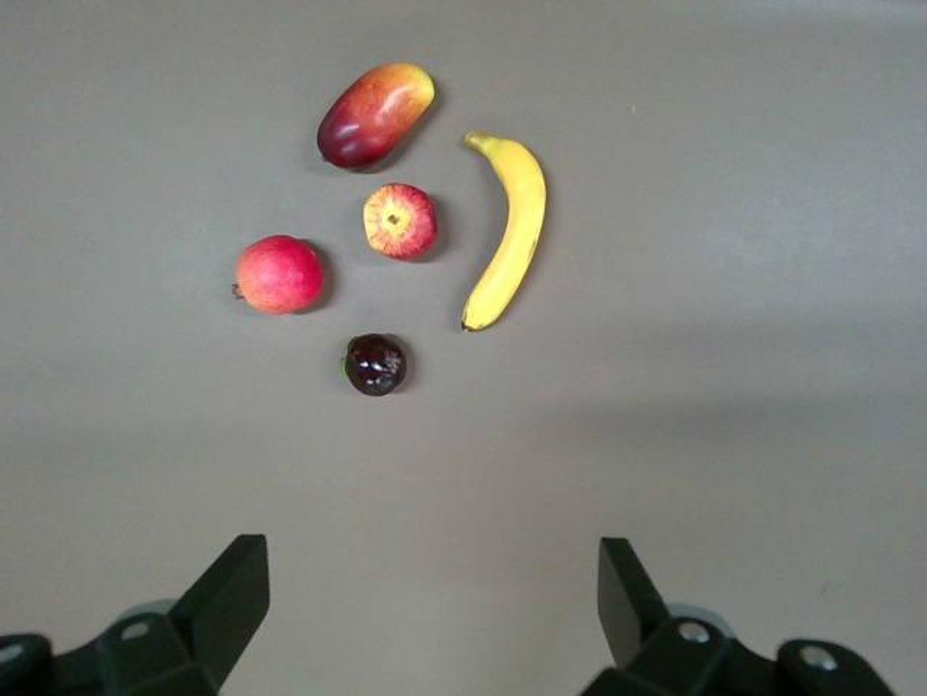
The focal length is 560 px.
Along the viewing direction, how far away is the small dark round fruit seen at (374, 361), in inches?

21.0 in

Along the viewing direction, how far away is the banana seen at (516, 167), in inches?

20.5 in

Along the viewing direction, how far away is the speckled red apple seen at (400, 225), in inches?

19.8 in

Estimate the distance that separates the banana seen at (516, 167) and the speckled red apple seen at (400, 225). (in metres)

0.122 m

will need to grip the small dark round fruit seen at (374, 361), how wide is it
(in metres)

0.060 m

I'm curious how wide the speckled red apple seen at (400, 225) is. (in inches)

2.5 in

